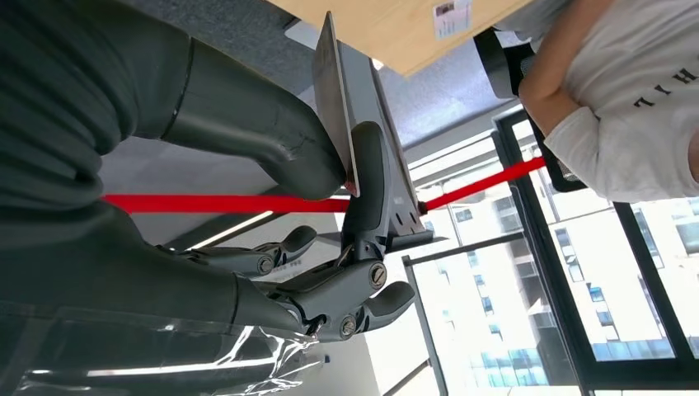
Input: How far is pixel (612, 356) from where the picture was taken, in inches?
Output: Roughly 116.5 in.
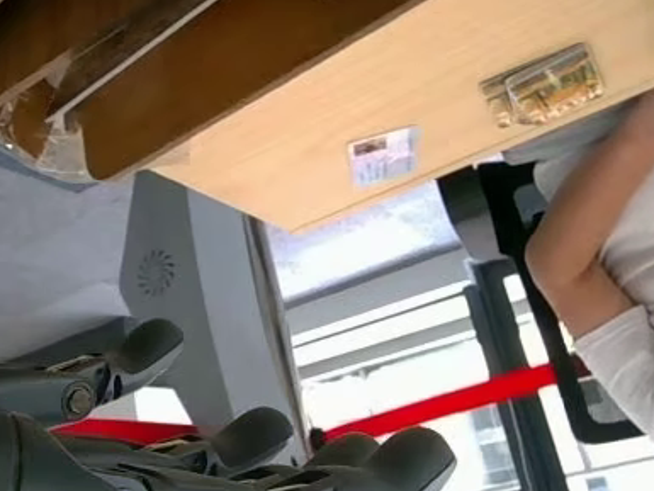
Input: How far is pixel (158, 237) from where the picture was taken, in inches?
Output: Roughly 56.2 in.
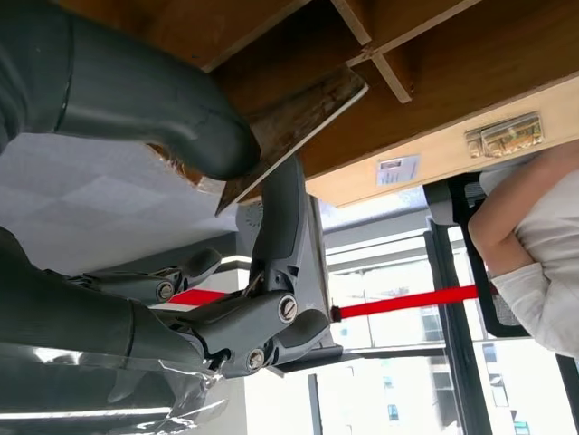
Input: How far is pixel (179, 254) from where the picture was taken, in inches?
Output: Roughly 145.9 in.
